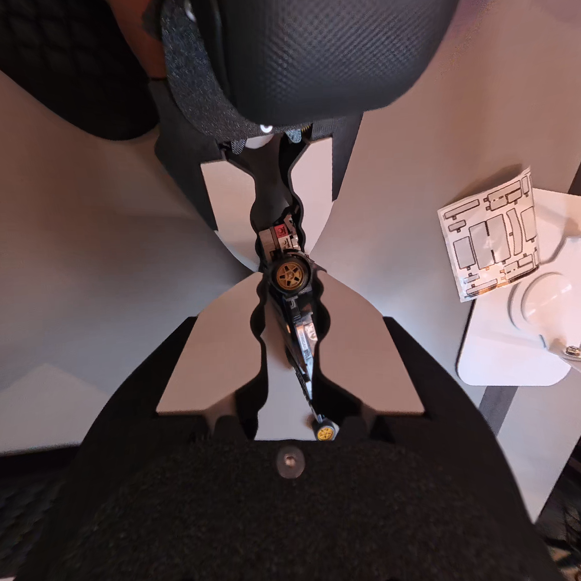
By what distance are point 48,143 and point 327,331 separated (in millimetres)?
250

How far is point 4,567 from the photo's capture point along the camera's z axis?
0.234m

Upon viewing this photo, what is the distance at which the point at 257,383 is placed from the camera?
7.0 cm

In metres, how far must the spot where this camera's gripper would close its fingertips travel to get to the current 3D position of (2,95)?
0.242

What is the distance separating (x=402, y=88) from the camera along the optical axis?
0.050 metres

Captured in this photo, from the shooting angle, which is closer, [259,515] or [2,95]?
[259,515]

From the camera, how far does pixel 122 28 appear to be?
11.6 cm

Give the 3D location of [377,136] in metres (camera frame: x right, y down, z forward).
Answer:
(0.077, -0.138, 0.218)

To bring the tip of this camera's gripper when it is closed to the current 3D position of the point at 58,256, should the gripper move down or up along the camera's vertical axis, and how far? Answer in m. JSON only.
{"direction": "up", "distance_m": 0.020}

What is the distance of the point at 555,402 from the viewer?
1.093 ft

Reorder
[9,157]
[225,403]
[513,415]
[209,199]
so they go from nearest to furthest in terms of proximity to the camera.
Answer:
[225,403] < [209,199] < [9,157] < [513,415]

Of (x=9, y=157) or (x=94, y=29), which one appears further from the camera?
(x=9, y=157)

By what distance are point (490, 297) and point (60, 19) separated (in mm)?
426

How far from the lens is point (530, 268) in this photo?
25.7cm

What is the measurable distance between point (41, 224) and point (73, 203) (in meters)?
0.030

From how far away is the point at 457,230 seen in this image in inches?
9.69

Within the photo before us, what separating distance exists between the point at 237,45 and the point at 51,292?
10.22 inches

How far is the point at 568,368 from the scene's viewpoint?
1.036ft

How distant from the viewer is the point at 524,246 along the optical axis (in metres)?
0.250

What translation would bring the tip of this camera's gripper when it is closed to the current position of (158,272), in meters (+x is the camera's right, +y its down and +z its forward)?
(-0.117, -0.008, 0.072)

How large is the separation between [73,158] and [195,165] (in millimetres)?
142

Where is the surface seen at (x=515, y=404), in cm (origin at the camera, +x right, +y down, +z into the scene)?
(29.7, 15.1, 32.2)

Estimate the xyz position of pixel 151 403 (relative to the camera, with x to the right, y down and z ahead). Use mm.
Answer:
(-37, 30, 64)

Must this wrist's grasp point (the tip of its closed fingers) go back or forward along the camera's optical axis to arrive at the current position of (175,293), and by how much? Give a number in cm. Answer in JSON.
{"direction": "forward", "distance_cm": 7.8}

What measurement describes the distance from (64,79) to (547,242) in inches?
17.82

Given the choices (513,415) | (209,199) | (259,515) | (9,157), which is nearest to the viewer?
(259,515)

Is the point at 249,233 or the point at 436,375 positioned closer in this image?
the point at 436,375
